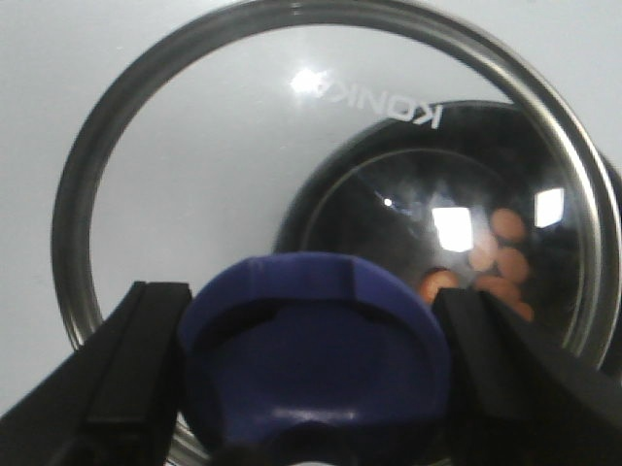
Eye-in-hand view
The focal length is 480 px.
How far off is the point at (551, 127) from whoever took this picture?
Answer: about 188 mm
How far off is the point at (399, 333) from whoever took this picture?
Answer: about 92 mm
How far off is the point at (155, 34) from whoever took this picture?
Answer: about 303 mm
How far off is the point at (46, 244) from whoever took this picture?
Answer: about 306 mm
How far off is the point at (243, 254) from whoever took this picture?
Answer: about 306 mm
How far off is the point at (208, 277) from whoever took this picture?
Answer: about 307 mm
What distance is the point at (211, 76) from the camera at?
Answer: about 303 mm
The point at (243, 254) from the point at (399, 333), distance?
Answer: about 223 mm
